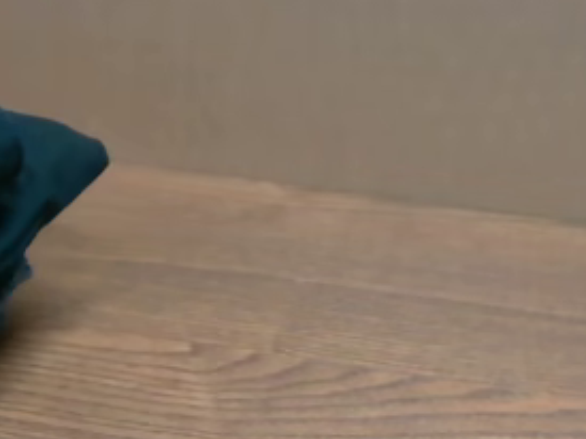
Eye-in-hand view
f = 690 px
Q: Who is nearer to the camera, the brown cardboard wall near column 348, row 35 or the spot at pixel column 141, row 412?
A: It looks like the spot at pixel column 141, row 412 is nearer.
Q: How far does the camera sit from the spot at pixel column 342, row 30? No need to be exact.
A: 57 cm.
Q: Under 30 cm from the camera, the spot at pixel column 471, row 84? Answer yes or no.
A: No.
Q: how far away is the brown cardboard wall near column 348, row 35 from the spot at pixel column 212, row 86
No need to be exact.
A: About 12 cm.
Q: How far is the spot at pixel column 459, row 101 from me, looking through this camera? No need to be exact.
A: 59 cm from the camera.
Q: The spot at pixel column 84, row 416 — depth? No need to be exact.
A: It's roughly 34 cm from the lens.
